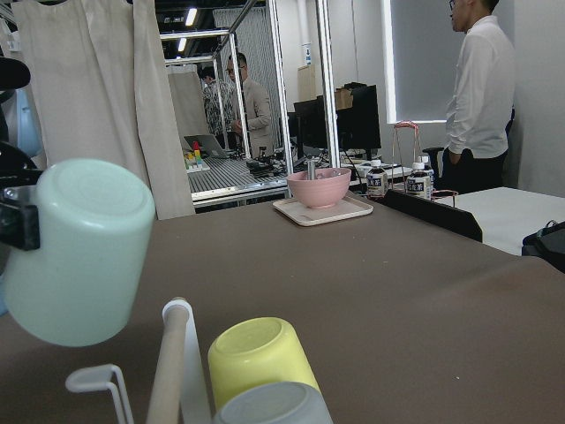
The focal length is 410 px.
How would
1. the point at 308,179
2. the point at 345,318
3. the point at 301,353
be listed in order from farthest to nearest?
the point at 308,179, the point at 345,318, the point at 301,353

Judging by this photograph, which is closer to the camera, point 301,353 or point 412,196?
point 301,353

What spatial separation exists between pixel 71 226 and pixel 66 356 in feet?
1.501

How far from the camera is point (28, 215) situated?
0.206 m

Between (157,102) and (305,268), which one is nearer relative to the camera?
(305,268)

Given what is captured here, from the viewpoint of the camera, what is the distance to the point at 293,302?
0.649m

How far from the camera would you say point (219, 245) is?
0.992 m

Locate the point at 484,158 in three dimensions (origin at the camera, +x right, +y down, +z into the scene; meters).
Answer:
(1.028, -0.267, 2.091)

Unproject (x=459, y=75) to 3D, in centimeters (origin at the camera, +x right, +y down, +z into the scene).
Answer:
(84.9, -65.3, 197.0)

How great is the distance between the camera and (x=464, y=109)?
1.957 meters

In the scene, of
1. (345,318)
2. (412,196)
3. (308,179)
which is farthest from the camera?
(308,179)

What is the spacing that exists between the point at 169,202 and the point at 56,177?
1.674 meters

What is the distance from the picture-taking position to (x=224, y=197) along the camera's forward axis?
1.951m

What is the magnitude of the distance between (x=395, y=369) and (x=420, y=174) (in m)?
0.756

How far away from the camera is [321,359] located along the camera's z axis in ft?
1.615

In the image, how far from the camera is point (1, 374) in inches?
21.33

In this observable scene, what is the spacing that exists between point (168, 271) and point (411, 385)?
0.564 meters

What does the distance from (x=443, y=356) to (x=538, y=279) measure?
0.255 metres

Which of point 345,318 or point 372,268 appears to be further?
point 372,268

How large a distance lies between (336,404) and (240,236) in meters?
0.656

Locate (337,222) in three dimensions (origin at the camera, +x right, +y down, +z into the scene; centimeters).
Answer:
(14.0, 3.0, 106.0)

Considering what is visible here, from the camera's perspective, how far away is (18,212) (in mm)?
206

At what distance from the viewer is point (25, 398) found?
485 mm
